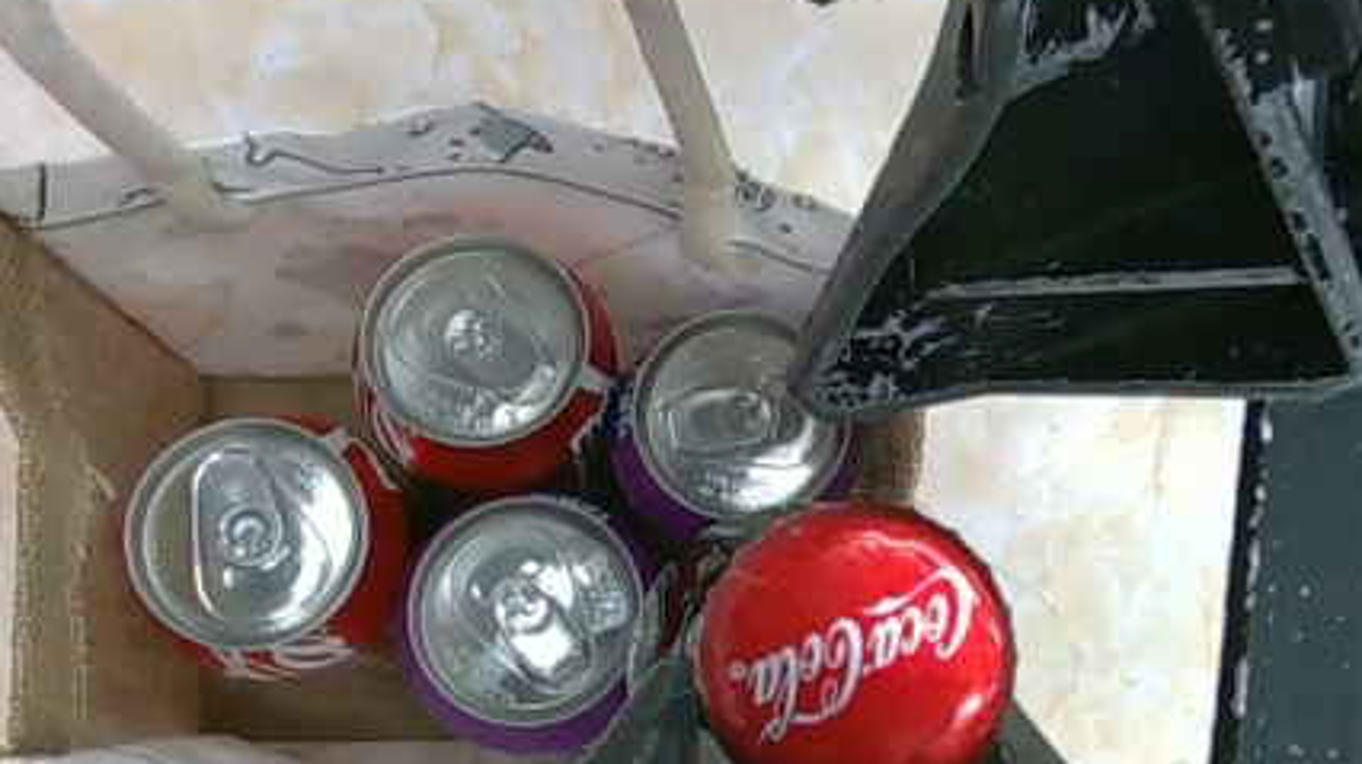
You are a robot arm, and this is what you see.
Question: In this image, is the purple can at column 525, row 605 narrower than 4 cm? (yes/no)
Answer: no

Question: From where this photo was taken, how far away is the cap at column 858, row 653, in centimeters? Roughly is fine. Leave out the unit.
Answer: 10

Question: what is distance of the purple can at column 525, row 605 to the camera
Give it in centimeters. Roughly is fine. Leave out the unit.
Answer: 29

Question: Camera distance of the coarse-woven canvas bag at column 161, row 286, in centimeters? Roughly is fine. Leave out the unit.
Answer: 32

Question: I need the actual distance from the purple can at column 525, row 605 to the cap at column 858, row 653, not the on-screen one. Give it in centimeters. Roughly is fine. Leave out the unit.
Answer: 20

